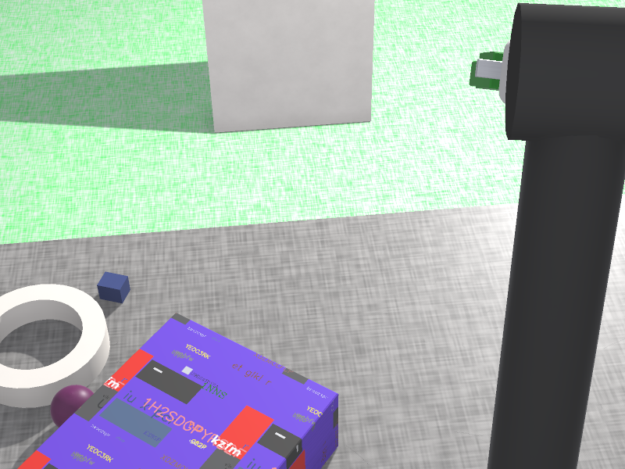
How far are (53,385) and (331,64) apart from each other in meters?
1.446

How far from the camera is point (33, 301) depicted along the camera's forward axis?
0.864 m

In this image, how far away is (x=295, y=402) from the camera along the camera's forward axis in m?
0.731

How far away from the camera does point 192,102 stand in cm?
232.4

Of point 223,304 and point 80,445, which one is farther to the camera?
point 223,304

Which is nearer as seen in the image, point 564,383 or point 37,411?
point 564,383

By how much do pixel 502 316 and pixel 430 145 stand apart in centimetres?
134.6

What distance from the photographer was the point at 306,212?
2041 mm

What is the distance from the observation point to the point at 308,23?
2075 mm

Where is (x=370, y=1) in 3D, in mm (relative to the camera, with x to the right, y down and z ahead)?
(116, -462, 2058)

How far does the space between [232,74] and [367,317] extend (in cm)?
134.0

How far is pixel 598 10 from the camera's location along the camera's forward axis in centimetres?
39.7

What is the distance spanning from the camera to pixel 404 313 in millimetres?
881

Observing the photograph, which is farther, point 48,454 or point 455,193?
point 455,193

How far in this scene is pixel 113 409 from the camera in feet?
2.388

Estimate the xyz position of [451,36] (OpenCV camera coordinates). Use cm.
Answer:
(33.9, -48.1, 251.5)

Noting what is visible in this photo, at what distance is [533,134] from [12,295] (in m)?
0.580
